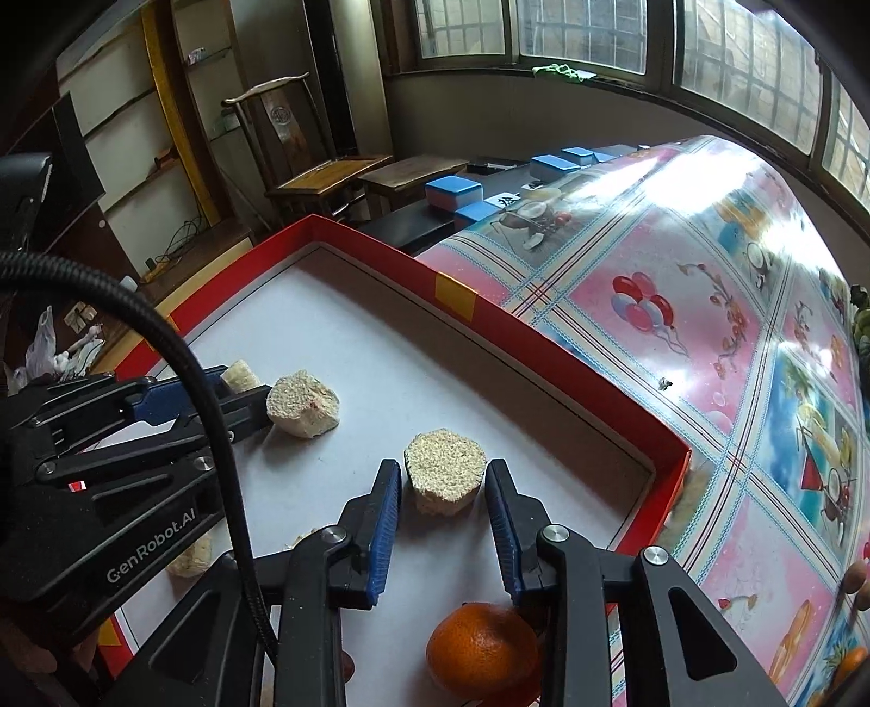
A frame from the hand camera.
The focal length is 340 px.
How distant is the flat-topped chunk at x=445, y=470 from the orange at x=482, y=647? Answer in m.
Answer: 0.061 metres
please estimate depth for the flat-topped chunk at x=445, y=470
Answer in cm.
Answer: 11.4 centimetres
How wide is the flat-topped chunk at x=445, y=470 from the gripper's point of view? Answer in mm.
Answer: 29 millimetres
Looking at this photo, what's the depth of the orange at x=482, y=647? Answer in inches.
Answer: 2.8 inches
